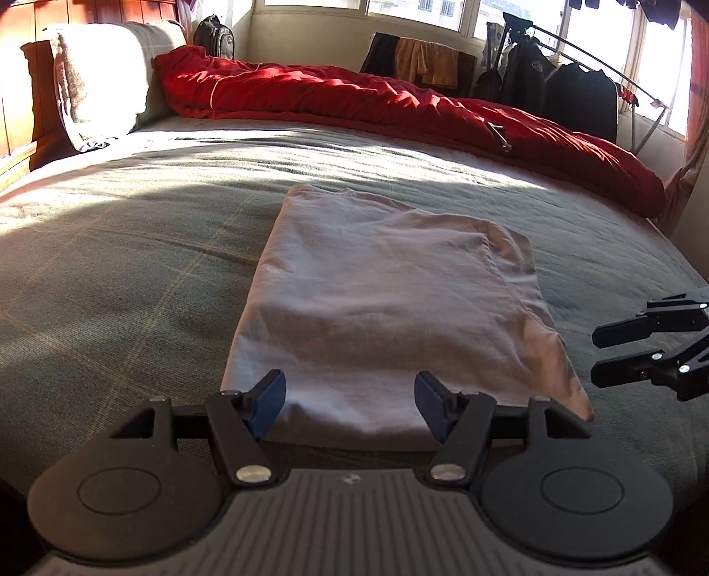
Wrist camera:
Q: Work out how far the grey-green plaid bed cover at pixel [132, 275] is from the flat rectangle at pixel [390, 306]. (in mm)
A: roughly 200 millimeters
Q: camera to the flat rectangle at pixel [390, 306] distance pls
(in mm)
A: roughly 209 millimeters
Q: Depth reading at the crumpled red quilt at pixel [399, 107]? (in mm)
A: roughly 722 millimeters
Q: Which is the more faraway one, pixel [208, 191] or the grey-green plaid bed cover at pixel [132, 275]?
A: pixel [208, 191]
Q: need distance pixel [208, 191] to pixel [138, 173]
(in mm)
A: roughly 154 millimeters
